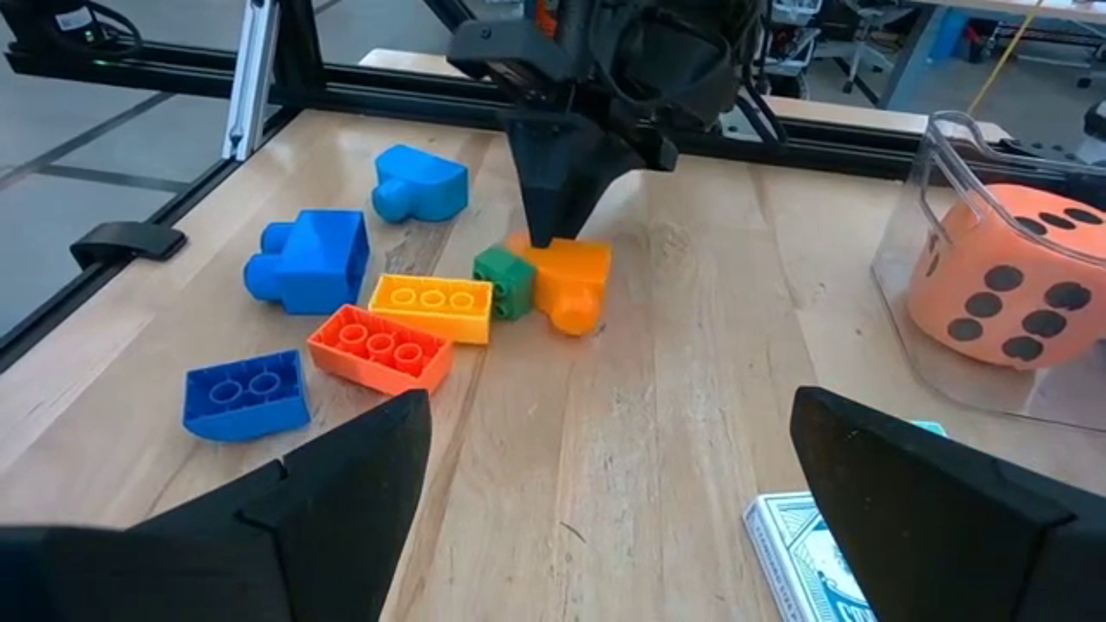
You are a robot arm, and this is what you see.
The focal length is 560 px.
Which edge of the image, left or right, should be trimmed inward to remove the orange brick @ (367, 348) while keeping the orange dotted die @ (1008, 291)?
A: right
B: left

B: left

Split the photo with one vertical cut so the orange dotted die @ (1008, 291) and the orange brick @ (367, 348) land in different parts: is the orange dotted die @ (1008, 291) in the left or right part?
A: left
B: right

B: right

Suppose the image is rotated 180 degrees. Which of the blue brick @ (244, 394) or the orange dotted die @ (1008, 291) would end up nearer the bottom edge?
A: the orange dotted die
B: the blue brick

A: the orange dotted die

